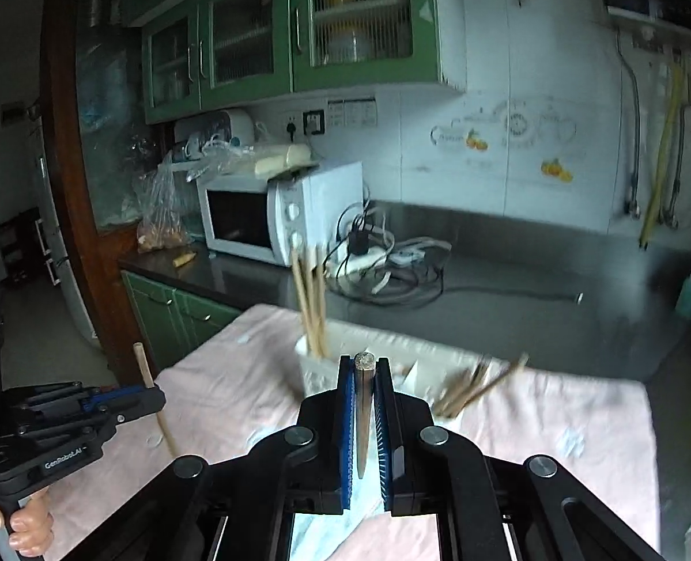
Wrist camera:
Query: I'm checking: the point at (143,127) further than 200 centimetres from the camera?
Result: no
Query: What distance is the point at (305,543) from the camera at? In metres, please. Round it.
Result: 0.30
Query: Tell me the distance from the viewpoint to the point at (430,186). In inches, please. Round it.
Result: 41
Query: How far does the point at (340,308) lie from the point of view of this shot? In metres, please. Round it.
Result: 0.77
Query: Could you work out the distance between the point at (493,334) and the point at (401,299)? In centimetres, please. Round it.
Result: 23
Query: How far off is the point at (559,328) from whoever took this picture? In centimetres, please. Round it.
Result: 64
